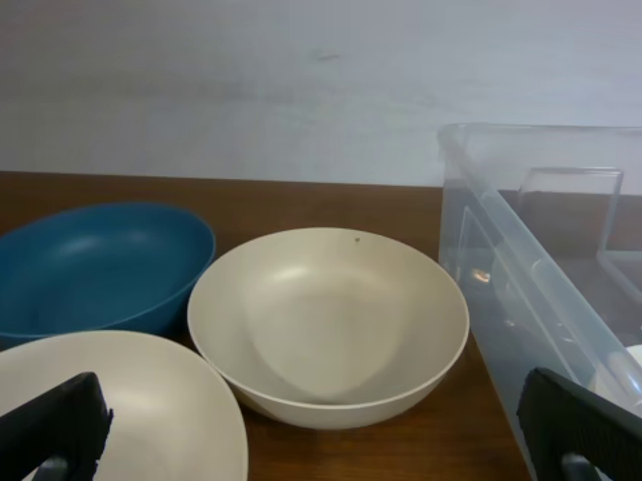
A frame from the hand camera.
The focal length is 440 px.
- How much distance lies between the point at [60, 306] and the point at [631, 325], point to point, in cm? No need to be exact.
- My estimate is 49 cm.
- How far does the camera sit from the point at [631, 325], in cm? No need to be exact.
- Looks like 37 cm.
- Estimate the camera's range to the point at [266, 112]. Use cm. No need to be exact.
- Roughly 59 cm.
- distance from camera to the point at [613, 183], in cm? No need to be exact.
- The camera is 42 cm from the point at [613, 183].
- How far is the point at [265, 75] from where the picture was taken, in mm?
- Approximately 564 mm.
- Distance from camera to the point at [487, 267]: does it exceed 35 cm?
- Nope
